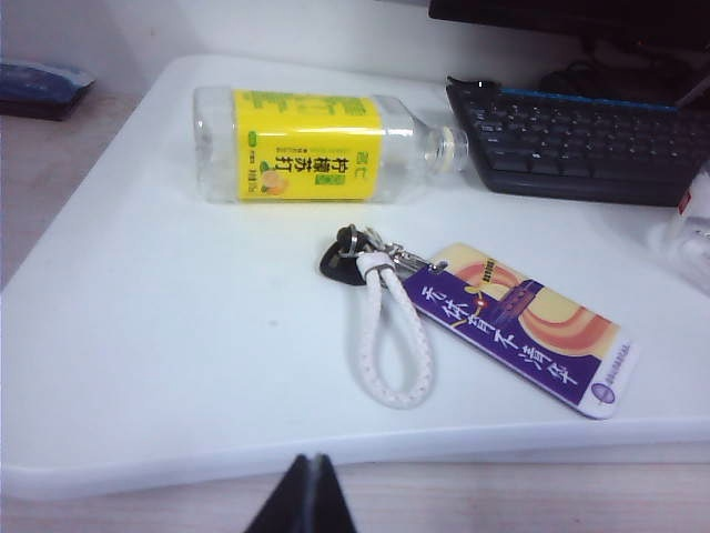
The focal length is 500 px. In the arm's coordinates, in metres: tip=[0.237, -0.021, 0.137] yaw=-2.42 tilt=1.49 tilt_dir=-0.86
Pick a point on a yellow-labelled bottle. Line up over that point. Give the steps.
Yellow-labelled bottle: at (316, 146)
Where the gripper would land: below the image
Offset right in the image ≈ -0.018 m
Offset up in the image ≈ 0.222 m
Image right, in the arm's axes = (cos(yaw), sin(yaw)) = (cos(-2.42), sin(-2.42)) = (-0.751, -0.661)
Image up, in the arm's axes = (-sin(yaw), cos(yaw)) = (0.661, -0.751)
Move = offset right · image right + offset up · image up = -0.018 · (-0.751, -0.661) + 0.222 · (0.661, -0.751) = (0.160, -0.155) m
Goal = tip + move = (0.237, -0.021) + (0.160, -0.155) = (0.397, -0.176) m
Distance to move = √(0.160² + (-0.155)²) = 0.223 m
Lined up to begin with (within 0.02 m)? 0.223 ≥ 0.02, so no
